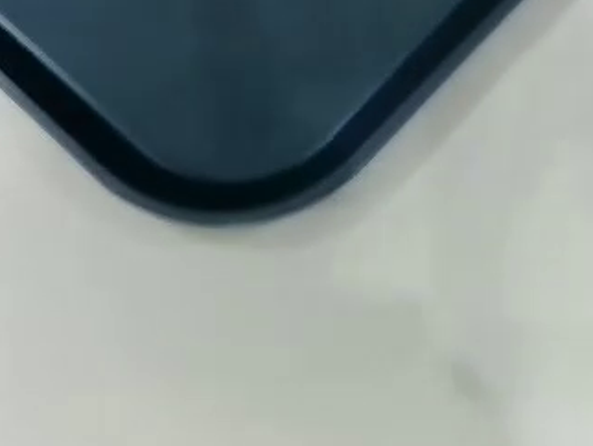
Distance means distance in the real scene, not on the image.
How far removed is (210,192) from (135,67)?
5.1cm

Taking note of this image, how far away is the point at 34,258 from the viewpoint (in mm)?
224

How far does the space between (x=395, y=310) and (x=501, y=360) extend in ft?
0.131

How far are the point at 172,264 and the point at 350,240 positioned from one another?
6.0 centimetres

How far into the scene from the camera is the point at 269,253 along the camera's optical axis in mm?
217

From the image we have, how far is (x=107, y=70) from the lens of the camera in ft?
0.715

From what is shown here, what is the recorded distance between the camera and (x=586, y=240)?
0.686 ft

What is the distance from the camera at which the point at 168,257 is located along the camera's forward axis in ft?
0.722

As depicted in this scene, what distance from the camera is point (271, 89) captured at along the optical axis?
0.214 metres

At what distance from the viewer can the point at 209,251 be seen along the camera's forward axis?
21.9cm

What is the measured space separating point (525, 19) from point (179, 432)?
18.4cm

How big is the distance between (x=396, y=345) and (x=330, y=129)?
7.3cm

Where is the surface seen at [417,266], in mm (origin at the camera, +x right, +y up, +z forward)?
(39, -14, 214)

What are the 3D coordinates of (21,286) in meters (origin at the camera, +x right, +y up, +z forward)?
(-0.099, -0.021, 0.224)

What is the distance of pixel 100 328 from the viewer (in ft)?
0.729

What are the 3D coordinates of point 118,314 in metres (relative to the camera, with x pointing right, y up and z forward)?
(-0.061, -0.031, 0.221)

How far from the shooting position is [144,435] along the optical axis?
221 mm
